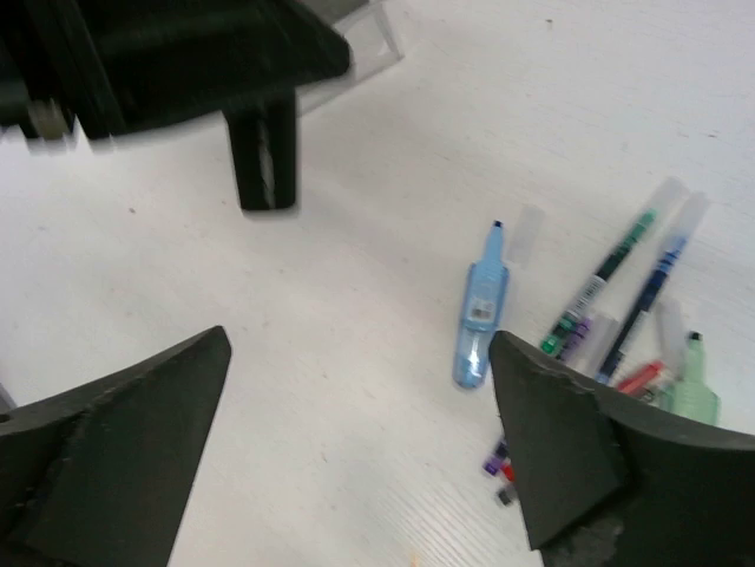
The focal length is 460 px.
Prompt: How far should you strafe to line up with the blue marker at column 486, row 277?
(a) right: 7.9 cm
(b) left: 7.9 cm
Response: a

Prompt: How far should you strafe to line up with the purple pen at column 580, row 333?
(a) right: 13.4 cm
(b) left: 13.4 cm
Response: a

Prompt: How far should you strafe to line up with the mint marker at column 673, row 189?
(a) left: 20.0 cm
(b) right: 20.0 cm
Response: b

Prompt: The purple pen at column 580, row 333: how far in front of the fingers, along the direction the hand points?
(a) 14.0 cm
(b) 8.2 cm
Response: b

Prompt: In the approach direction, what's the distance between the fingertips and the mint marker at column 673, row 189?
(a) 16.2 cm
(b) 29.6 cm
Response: a

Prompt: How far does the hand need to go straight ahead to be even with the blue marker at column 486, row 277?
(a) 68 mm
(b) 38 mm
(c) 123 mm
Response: c

